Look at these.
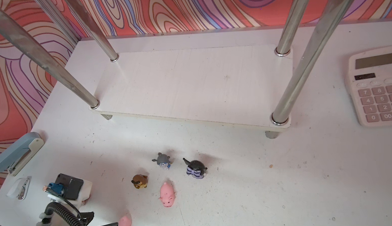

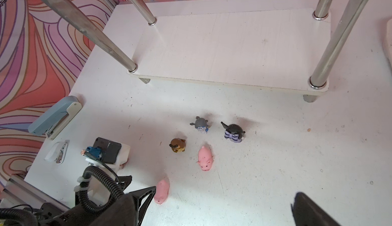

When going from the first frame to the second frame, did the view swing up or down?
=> down
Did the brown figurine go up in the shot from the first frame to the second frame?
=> yes
